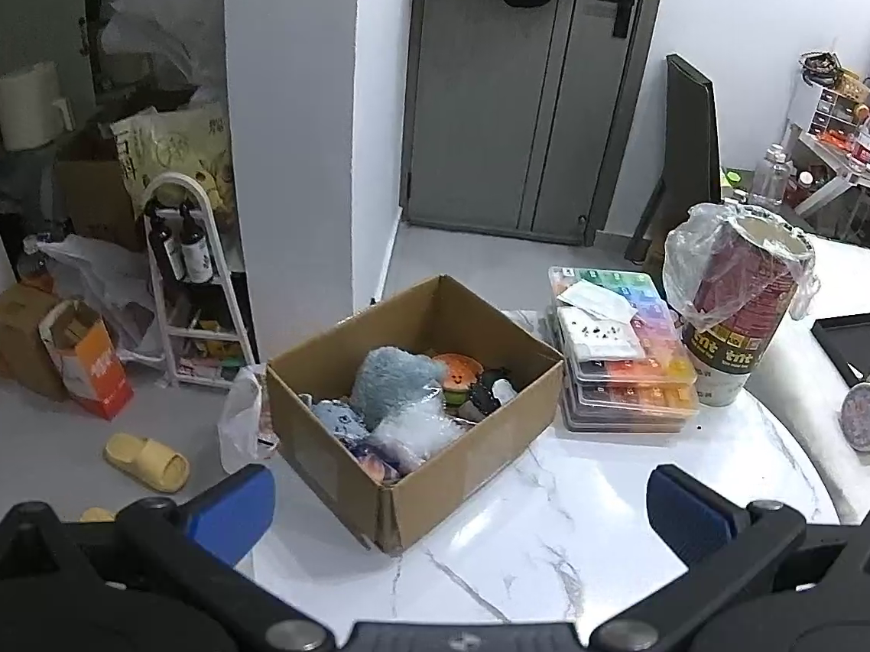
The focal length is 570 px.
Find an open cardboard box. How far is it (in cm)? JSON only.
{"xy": [469, 458], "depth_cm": 42.1}
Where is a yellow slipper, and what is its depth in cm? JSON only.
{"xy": [146, 462], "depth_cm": 114.0}
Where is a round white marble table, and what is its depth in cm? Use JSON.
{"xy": [583, 512], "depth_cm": 47.2}
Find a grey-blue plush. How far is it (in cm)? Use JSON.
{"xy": [389, 377], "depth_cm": 45.4}
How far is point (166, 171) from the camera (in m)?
1.011
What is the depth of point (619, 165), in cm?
194.2
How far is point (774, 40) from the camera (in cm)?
156.9
